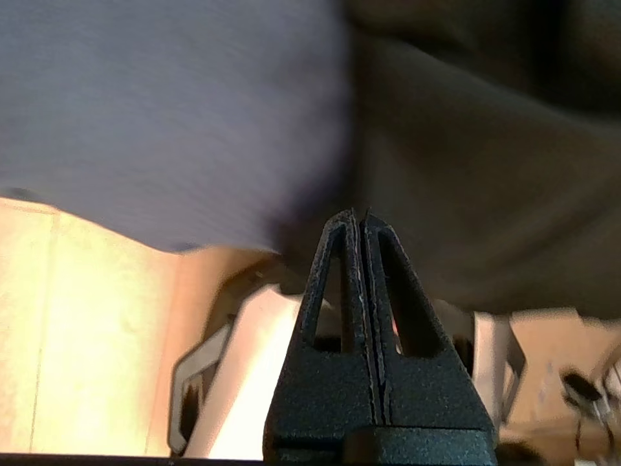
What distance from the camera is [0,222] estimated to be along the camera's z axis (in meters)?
0.621

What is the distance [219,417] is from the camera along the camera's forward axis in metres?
0.548

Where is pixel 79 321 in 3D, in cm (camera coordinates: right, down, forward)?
(-36.7, 14.1, 67.7)

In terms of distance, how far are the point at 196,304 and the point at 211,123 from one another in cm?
61.0

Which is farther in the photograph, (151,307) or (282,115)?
(151,307)

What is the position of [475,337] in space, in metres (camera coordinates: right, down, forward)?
(0.249, 0.157, 0.625)

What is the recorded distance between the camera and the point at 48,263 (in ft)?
2.128

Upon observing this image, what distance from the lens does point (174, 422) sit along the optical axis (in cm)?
56.1

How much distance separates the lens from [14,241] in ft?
2.068

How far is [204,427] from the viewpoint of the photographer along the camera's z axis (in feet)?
1.821

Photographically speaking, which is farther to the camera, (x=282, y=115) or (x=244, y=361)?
(x=244, y=361)

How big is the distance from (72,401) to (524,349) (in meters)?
0.937

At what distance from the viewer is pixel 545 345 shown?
0.983 metres

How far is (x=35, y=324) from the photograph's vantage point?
659 mm

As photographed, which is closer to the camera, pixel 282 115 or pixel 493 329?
pixel 282 115

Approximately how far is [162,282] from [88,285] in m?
0.110

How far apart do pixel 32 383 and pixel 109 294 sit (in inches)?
7.26

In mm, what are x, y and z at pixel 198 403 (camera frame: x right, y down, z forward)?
(-152, 233, 575)

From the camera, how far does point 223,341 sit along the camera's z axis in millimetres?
542

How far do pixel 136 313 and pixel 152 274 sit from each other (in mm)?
71

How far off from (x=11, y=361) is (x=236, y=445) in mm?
384
